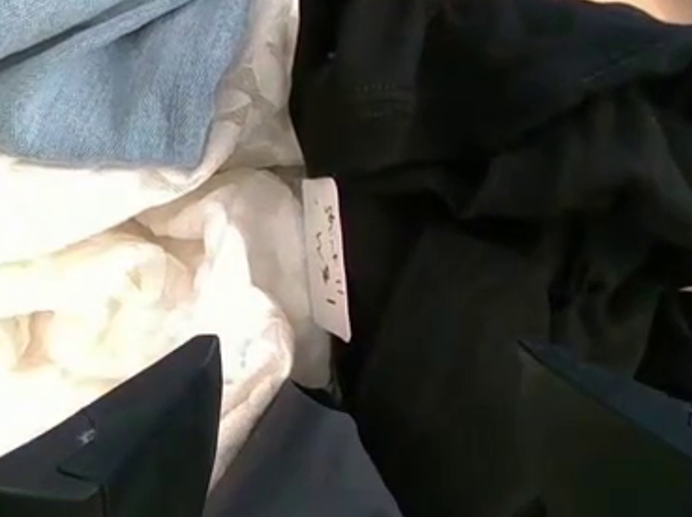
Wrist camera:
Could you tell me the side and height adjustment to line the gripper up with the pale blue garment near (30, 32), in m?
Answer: left by 0.093 m / up by 0.055 m
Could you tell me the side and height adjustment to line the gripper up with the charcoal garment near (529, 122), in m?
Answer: right by 0.052 m / up by 0.029 m
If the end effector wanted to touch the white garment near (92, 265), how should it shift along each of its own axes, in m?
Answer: left by 0.089 m / down by 0.021 m / forward by 0.099 m
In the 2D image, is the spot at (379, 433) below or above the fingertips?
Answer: below
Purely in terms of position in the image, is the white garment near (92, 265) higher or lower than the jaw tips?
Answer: higher
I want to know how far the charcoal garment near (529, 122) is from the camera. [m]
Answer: approximately 0.180 m
